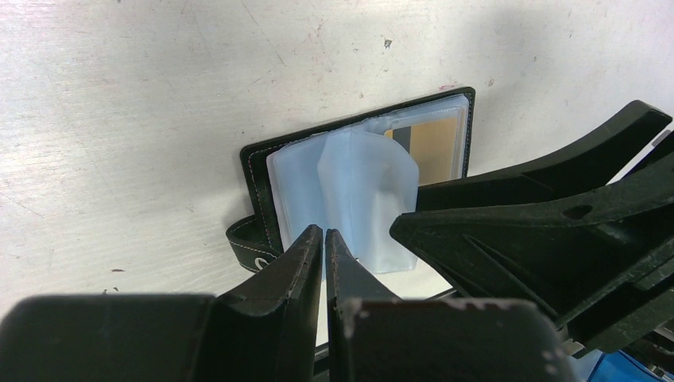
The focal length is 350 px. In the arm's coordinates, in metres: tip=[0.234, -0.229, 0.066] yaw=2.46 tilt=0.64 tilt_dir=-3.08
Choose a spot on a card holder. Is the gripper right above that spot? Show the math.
Card holder: pixel (253, 234)
Where the gripper would land: (283, 190)
Error right in the image ≈ -0.018 m
Error up in the image ≈ -0.026 m
Image right, in the arm's axes = (cos(yaw), sin(yaw)) = (cos(2.46), sin(2.46)) = (-0.777, 0.630)
Image up, in the arm's axes = (-sin(yaw), cos(yaw)) = (-0.630, -0.777)
Move = error right × image right + error up × image up = -0.018 × (-0.777, 0.630) + (-0.026) × (-0.630, -0.777) = (0.030, 0.009) m
New position = tip + move = (0.234, -0.229) + (0.030, 0.009) = (0.264, -0.220) m
Distance to move = √(0.030² + 0.009²) = 0.031 m
Lined up (within 0.02 m)? 0.031 ≥ 0.02, so no
